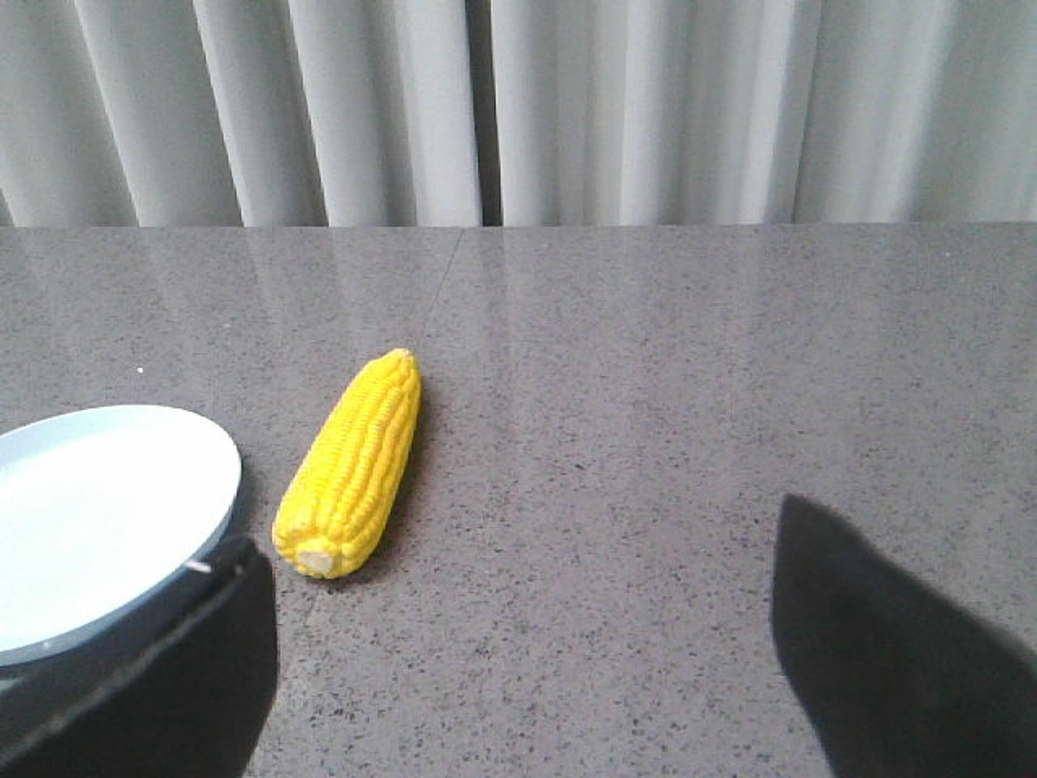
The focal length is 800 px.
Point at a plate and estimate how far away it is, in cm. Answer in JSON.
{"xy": [117, 493], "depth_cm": 45.1}
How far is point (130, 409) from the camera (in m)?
0.492
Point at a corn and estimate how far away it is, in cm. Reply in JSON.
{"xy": [332, 514], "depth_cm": 37.3}
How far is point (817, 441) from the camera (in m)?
0.467
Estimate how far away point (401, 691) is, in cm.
33.9
